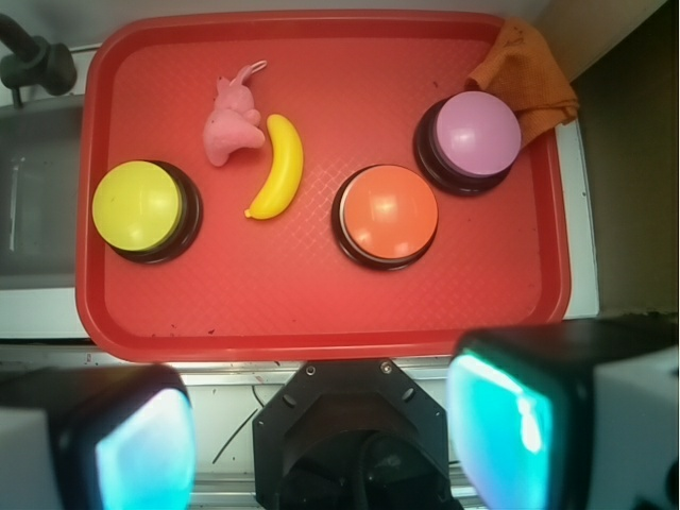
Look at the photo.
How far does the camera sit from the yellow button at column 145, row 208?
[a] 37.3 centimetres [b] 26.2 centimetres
[b] 26.2 centimetres
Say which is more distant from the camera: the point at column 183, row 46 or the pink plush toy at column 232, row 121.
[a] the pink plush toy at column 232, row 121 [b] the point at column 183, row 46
[b] the point at column 183, row 46
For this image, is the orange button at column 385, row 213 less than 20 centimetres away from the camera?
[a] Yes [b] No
[b] No
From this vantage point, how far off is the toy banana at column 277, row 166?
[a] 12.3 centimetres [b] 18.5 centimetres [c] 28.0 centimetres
[c] 28.0 centimetres
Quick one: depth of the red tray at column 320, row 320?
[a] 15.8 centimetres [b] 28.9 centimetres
[b] 28.9 centimetres
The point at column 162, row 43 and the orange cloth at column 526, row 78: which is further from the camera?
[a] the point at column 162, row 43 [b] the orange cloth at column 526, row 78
[a] the point at column 162, row 43
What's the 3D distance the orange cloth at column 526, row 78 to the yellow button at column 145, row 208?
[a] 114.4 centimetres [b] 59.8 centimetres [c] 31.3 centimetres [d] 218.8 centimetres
[c] 31.3 centimetres
